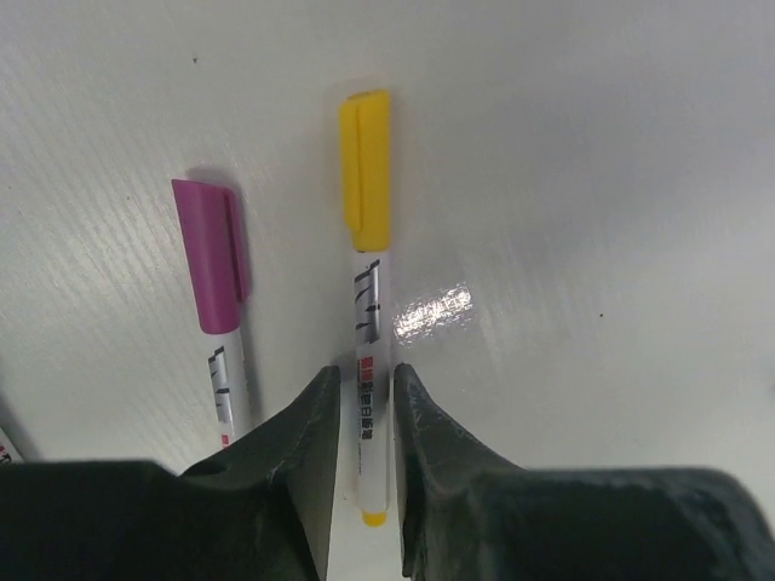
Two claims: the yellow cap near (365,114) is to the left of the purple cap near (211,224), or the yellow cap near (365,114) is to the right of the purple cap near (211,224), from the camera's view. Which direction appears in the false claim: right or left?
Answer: left
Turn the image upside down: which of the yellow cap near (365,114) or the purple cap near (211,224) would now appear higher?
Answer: the purple cap
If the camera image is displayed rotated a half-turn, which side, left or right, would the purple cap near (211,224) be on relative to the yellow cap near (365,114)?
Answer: right
